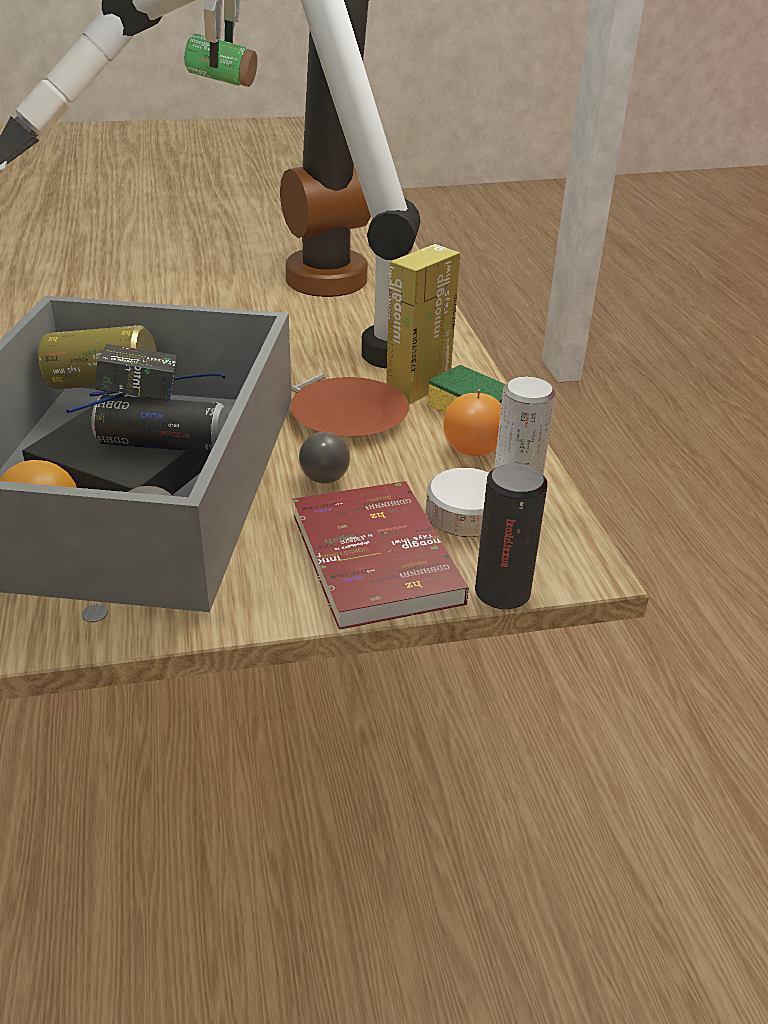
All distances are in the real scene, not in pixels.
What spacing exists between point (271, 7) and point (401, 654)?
277.5 centimetres

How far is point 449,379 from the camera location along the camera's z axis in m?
1.170

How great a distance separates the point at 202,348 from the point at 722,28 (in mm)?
3785

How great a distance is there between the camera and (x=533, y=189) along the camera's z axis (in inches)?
158.89

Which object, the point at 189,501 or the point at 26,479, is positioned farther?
the point at 26,479

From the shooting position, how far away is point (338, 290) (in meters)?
1.452

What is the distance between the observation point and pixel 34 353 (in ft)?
3.615

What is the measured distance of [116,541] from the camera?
82.9cm

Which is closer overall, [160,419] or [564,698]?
[160,419]

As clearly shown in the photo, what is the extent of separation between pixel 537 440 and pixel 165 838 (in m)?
0.862

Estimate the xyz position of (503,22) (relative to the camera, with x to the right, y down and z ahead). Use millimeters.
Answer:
(474, -1940, 3729)

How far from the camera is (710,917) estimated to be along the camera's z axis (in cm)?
132.4

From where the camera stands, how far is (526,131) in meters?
4.012

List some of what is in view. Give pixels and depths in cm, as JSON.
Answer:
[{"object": "can", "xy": [158, 423], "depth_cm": 97.4}, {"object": "jar", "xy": [229, 61], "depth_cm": 160.2}]

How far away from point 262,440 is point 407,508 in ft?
0.608

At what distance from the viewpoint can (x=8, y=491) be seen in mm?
809

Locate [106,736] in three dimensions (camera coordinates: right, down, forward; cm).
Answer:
(-46.0, 37.2, 155.8)

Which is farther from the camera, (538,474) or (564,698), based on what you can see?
(564,698)
